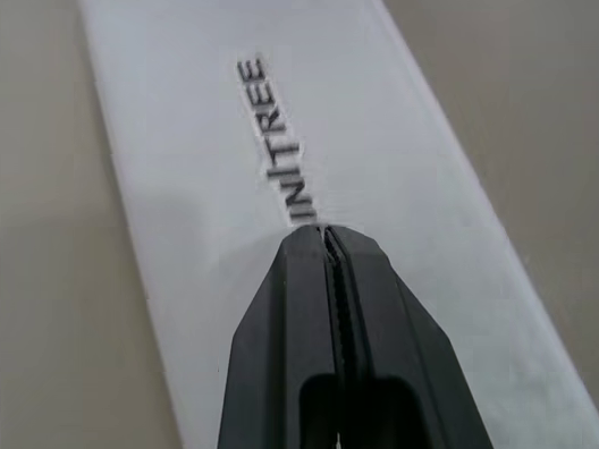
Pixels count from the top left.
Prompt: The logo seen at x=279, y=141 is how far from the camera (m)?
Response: 0.108m

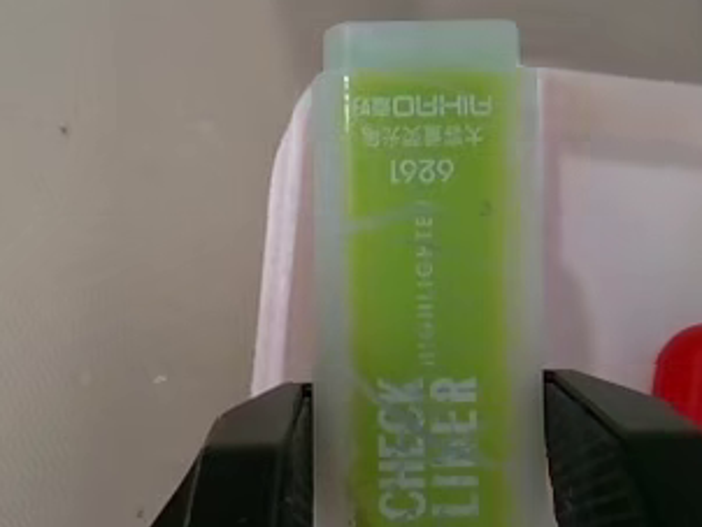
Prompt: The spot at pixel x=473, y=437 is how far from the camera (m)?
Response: 0.094m

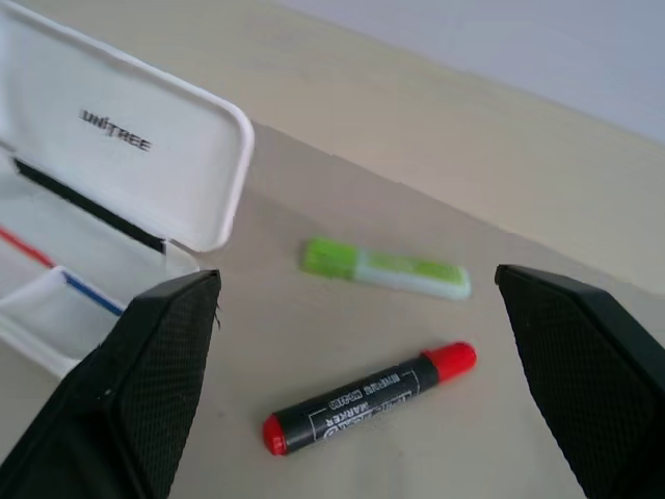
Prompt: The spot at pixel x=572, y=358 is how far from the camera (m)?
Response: 0.072m

